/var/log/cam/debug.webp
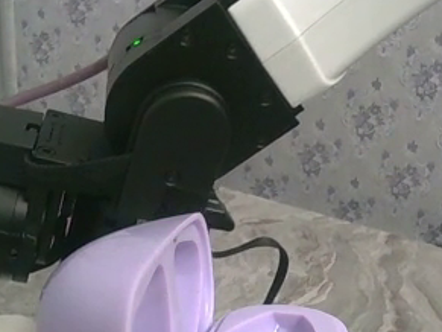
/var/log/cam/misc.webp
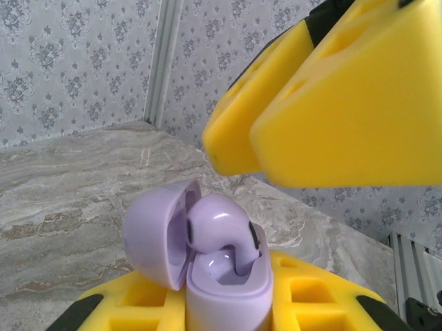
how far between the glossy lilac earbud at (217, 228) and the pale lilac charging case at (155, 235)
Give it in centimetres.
Looks like 1.6 cm.
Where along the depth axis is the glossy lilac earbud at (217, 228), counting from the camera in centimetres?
About 6.7 cm.
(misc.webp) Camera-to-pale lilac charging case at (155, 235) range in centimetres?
Looks like 5.6 cm.
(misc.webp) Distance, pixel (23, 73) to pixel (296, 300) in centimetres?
62.3 cm or so.
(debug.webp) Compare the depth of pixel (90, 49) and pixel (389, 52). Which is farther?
Pixel (90, 49) is deeper.
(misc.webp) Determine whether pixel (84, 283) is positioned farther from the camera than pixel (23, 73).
No
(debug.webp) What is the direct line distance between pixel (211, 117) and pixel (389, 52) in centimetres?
Just about 52.0 cm.
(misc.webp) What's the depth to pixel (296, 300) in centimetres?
Estimated at 6.9 cm.
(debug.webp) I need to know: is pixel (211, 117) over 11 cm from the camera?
Yes
